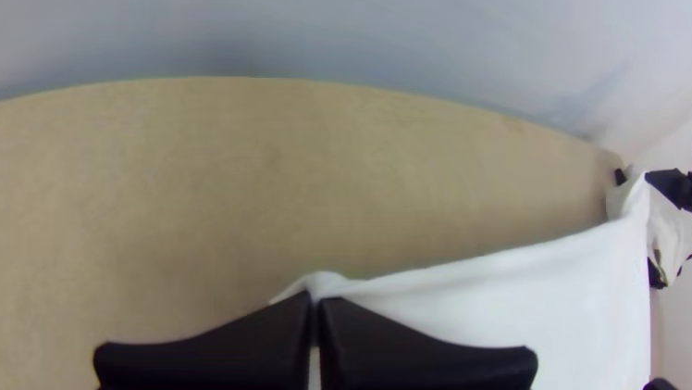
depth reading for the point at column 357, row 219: 190 millimetres
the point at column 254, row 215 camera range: 165 millimetres
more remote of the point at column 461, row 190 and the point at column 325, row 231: the point at column 461, row 190
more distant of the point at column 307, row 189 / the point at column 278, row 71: the point at column 278, row 71
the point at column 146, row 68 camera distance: 192 millimetres
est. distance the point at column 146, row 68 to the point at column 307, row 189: 157 millimetres
